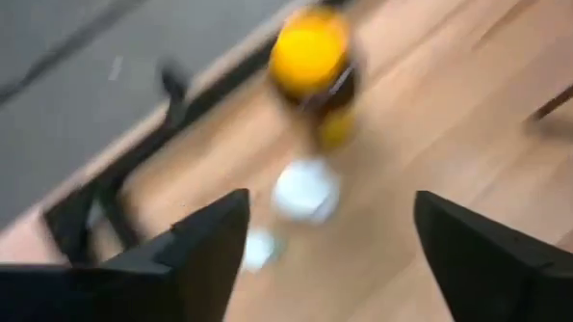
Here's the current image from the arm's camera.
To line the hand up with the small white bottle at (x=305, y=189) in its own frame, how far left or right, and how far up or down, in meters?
0.014 m left, then 0.050 m down
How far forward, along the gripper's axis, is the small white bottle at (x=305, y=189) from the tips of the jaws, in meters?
0.111 m
